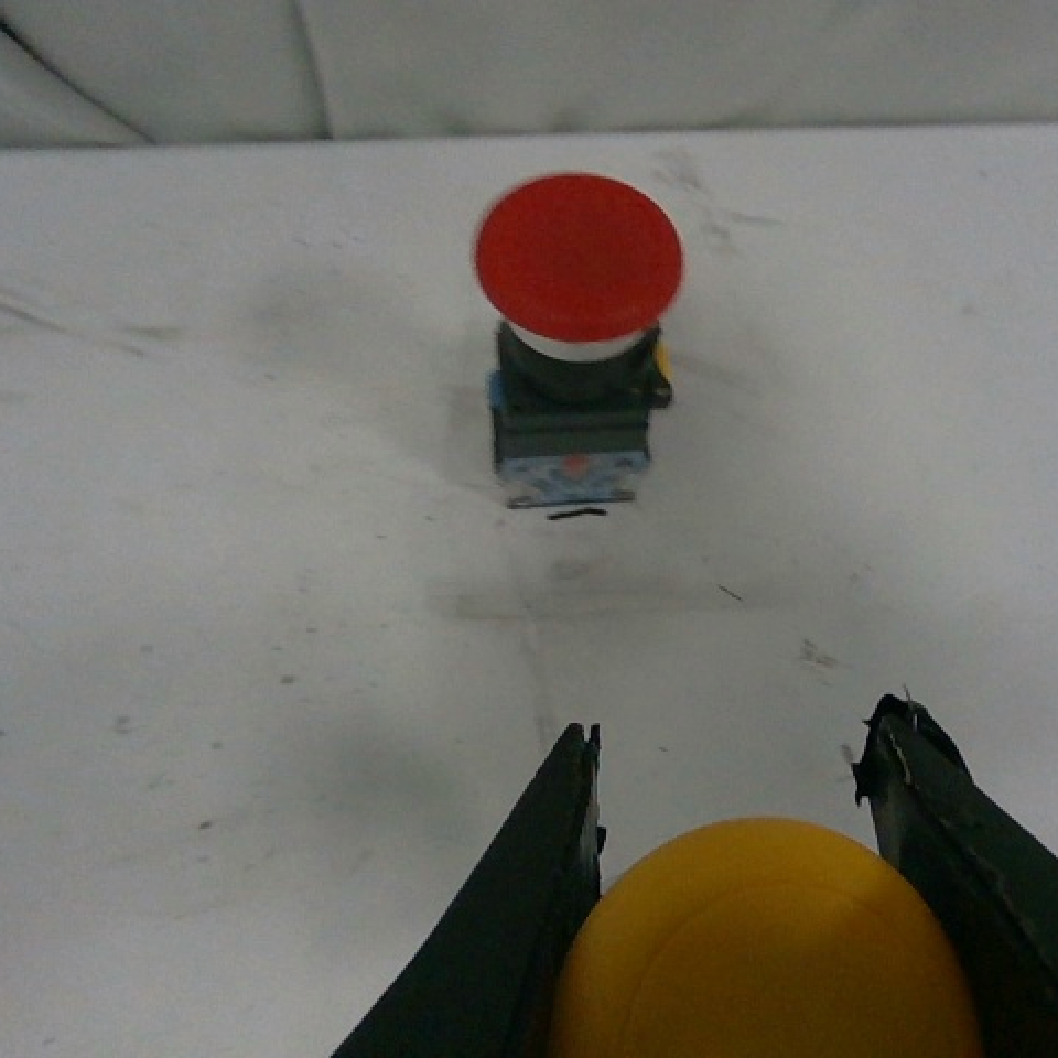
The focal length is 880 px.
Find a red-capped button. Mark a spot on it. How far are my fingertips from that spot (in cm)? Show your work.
Where the fingertips would meet: at (694, 736), depth: about 10.0 cm
Red-capped button: at (576, 247), depth: about 15.9 cm
Forward = object depth - fingertip depth = 15.9 - 10.0 = 5.9 cm
Right of the fingertips: about -1.7 cm
Down from the fingertips: about -7.5 cm
Straight-line distance = sqrt(forward^2 + right^2 + down^2) = sqrt(5.9^2 + (-1.7)^2 + (-7.5)^2) = 9.7 cm
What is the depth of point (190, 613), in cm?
19.9
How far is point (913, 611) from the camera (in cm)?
21.7
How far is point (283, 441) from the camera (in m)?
0.22
